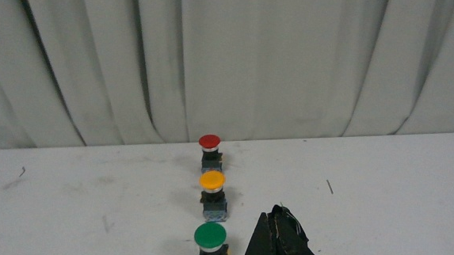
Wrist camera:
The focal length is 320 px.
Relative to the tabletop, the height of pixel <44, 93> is 0.14 metres.
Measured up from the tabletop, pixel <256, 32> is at 0.23 metres.
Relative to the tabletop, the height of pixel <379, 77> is 0.15 metres.
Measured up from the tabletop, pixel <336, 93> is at 0.11 metres.
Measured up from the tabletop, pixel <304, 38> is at 0.22 metres.
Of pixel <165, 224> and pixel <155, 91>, pixel <165, 224> is lower.
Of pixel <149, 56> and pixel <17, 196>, pixel <149, 56> is higher.
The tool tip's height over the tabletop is 0.29 metres.
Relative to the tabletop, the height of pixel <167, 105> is 0.10 metres.
